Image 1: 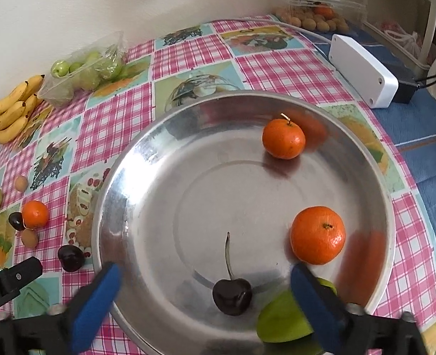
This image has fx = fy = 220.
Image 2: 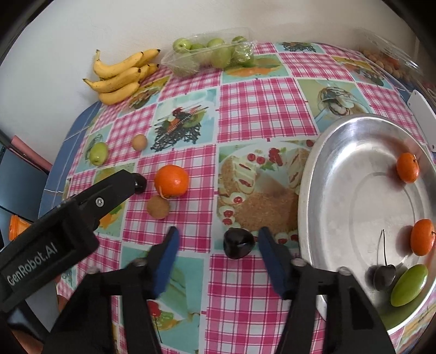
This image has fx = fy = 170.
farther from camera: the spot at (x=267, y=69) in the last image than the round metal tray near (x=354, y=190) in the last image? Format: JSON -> {"value": true}
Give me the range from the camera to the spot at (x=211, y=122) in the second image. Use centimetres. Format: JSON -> {"value_cm": 21.0}
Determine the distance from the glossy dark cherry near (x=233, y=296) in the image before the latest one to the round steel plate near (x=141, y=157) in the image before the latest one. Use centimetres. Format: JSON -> {"value_cm": 13.9}
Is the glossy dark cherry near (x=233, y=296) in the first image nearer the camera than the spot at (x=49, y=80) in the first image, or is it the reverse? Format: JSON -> {"value": "glossy dark cherry near (x=233, y=296) in the first image"}
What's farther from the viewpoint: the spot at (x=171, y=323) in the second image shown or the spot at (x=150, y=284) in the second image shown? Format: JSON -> {"value": "spot at (x=171, y=323) in the second image shown"}
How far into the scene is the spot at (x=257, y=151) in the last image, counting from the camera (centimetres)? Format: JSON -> {"value_cm": 17.3}
